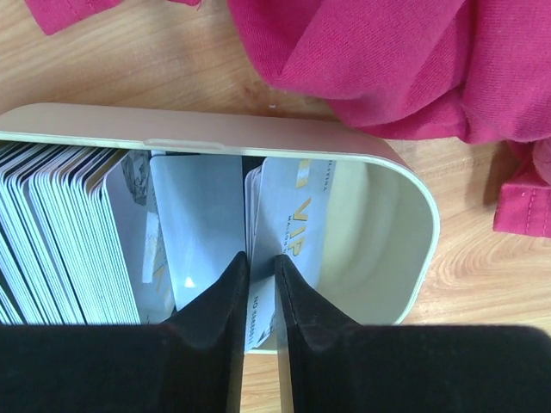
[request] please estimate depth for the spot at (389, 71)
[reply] It's about 9.1 centimetres away.
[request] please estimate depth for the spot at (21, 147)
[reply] It's about 12.2 centimetres away.
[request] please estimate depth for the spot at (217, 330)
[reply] It's about 7.2 centimetres away.
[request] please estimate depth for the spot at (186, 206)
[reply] It's about 15.0 centimetres away.
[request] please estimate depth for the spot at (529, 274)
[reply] It's about 21.3 centimetres away.
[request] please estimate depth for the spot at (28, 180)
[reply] It's about 10.4 centimetres away.
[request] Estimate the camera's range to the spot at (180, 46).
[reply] About 14.2 centimetres.
